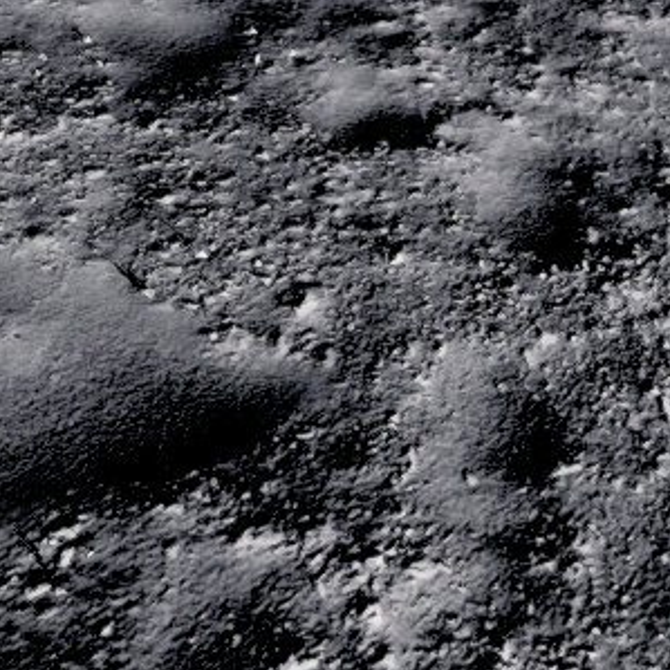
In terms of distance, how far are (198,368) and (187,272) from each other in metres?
0.53

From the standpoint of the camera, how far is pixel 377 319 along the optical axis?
10.3ft

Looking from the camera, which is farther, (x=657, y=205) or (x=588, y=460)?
(x=657, y=205)

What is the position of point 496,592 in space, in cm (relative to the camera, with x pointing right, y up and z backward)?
(52, -86, -239)

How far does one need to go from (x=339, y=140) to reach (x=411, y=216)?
0.64 metres

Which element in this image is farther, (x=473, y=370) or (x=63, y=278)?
(x=473, y=370)

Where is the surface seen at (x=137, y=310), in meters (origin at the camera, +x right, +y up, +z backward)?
(-0.80, 0.09, -2.82)

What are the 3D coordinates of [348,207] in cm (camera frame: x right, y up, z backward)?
(3, 58, -360)

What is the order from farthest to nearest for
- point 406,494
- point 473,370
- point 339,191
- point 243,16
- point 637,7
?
point 637,7 → point 243,16 → point 339,191 → point 473,370 → point 406,494

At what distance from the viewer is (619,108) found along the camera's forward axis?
16.0ft

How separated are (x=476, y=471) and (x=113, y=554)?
4.43 feet

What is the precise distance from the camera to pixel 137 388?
8.41ft

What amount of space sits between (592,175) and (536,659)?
2807 millimetres

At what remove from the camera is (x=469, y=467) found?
8.91 ft

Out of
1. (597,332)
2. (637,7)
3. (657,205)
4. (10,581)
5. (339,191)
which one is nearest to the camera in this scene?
(10,581)

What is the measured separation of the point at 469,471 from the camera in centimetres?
270

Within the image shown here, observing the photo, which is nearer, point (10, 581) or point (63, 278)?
point (10, 581)

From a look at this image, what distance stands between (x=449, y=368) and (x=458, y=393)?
0.13m

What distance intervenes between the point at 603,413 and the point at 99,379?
6.55 feet

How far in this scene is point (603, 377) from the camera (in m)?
3.22

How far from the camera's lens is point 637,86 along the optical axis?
5.11 m

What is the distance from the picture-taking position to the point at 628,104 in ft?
16.2

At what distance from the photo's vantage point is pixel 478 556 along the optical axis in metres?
2.47
